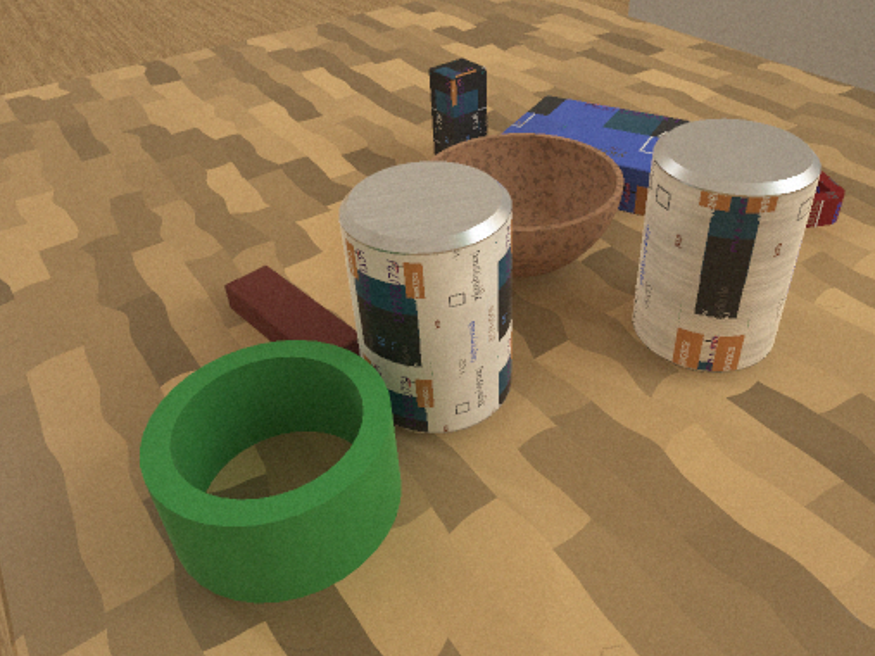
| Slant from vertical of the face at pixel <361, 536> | 0° |
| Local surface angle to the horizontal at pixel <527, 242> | 81° |
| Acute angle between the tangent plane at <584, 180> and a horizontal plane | 67° |
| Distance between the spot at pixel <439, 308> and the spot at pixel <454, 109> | 266 millimetres |
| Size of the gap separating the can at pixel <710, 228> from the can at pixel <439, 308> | 73 millimetres |
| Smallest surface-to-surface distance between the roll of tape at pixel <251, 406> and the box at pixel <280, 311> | 19 millimetres |
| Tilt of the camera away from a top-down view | 50° |
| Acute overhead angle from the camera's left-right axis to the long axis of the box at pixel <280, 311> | 47° |
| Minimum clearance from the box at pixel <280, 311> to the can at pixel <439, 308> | 7 millimetres |
